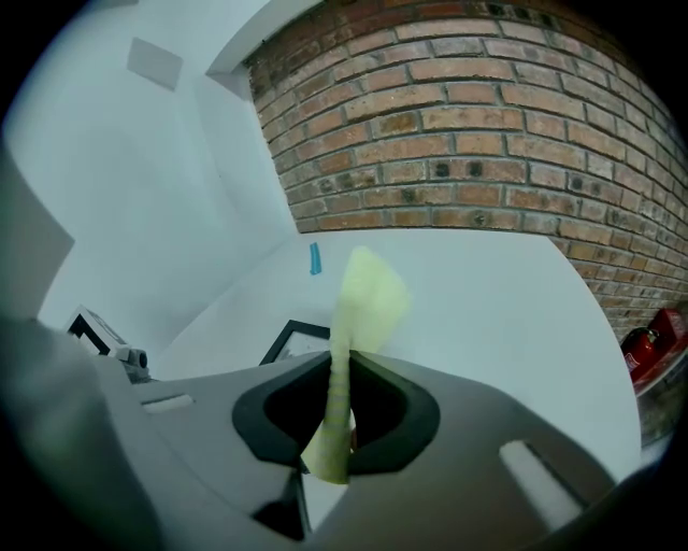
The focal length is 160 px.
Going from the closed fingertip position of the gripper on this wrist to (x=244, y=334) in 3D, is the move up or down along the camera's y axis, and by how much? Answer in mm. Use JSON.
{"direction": "down", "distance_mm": 50}

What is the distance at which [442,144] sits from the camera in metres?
0.268

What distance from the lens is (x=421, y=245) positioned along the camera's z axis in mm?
334

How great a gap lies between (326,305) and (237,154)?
525mm

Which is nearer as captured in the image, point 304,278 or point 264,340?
point 264,340

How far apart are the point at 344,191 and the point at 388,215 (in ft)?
0.481

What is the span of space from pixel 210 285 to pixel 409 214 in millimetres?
576

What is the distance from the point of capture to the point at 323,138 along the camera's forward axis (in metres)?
0.367

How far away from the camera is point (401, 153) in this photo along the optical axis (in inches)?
12.56

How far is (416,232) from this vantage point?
1.278 ft

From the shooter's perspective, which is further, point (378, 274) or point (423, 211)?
point (423, 211)

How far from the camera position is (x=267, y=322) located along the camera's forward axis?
25.8 centimetres

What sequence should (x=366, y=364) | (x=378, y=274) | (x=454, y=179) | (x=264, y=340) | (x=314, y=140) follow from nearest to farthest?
(x=366, y=364)
(x=378, y=274)
(x=264, y=340)
(x=454, y=179)
(x=314, y=140)

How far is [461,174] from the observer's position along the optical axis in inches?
11.25

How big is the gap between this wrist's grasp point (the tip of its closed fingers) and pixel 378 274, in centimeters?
7.0

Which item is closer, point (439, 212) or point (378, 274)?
point (378, 274)

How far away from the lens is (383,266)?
135 mm

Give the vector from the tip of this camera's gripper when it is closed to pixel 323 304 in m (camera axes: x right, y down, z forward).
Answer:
(-0.025, -0.004, 0.156)

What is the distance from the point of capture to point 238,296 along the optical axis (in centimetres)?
35.1

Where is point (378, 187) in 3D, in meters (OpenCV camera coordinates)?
(0.097, -0.230, 0.394)

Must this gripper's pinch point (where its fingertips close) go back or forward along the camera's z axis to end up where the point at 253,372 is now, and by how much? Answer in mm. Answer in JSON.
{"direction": "back", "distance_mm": 39}

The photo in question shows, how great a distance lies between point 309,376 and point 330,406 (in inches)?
1.53

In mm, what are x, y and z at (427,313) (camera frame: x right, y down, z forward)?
(113, 53, 197)

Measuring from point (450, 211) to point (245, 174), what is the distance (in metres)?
0.599

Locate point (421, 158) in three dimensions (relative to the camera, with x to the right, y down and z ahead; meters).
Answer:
(0.185, -0.269, 0.307)

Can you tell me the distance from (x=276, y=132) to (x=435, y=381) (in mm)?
658

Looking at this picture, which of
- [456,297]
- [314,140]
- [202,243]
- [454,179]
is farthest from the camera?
[314,140]
